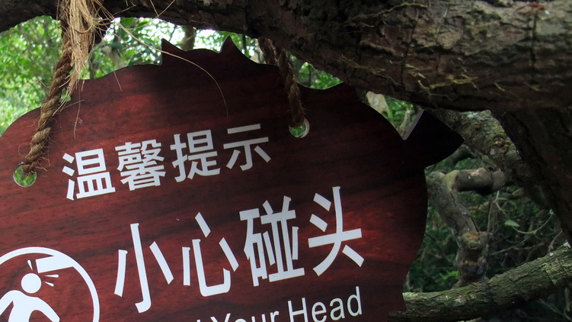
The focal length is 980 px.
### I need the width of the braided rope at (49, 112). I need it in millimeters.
12 millimeters.

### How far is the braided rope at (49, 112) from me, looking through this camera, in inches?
28.9 inches.

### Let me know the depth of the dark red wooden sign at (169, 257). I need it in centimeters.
75.7 centimeters.

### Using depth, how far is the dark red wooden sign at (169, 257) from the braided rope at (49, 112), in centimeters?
14.2 centimeters.

